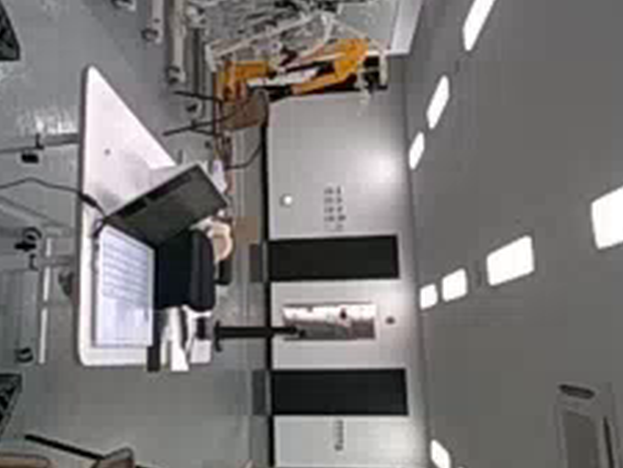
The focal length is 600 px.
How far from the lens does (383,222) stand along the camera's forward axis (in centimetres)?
794.4

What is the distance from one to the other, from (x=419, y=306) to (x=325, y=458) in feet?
7.555

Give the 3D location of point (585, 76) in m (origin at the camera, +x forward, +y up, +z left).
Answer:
(3.705, 0.929, -1.584)

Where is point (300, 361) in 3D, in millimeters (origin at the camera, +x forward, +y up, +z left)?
(8015, -1671, 173)

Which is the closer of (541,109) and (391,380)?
(541,109)

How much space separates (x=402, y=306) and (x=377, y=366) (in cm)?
84.8

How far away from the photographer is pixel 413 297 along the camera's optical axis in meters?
7.929

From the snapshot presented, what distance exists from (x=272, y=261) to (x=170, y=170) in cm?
631.9

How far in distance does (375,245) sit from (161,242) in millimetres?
6566

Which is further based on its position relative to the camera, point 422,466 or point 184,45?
point 422,466

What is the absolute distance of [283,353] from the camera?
803.8 centimetres

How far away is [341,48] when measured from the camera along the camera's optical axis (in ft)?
20.742

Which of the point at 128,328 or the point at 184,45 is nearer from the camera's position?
the point at 128,328

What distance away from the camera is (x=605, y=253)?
11.621ft

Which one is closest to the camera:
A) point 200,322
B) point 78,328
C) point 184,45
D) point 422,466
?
point 78,328

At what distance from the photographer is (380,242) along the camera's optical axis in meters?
7.947

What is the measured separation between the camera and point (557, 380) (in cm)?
423.8

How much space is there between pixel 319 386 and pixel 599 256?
16.412 feet

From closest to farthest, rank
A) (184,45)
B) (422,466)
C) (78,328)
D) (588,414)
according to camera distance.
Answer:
(78,328)
(588,414)
(184,45)
(422,466)

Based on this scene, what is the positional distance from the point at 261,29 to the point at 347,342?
14.127 ft

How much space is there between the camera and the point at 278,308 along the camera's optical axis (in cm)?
790.9

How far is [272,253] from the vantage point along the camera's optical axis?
790.3cm

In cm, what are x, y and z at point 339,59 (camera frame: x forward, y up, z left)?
(633.8, 183.6, -27.3)
